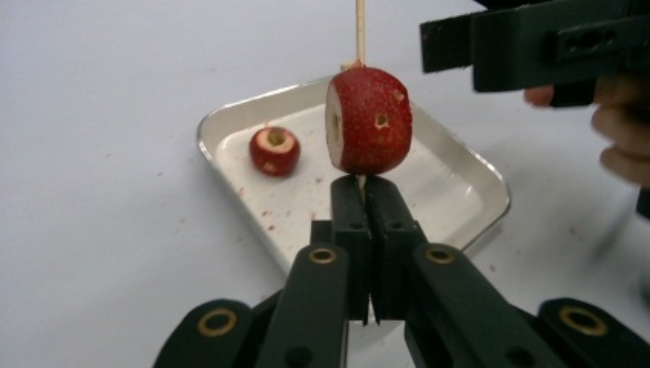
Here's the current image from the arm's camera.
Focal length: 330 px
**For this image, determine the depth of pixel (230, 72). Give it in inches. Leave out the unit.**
10.2

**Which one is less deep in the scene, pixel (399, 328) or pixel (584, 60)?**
pixel (584, 60)

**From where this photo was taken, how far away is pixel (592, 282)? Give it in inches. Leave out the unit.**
7.6

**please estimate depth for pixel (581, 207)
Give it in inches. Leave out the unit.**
9.2

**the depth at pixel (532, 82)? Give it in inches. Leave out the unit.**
3.9

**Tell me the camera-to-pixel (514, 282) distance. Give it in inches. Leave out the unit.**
7.2

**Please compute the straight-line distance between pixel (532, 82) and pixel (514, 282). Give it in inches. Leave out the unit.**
5.0

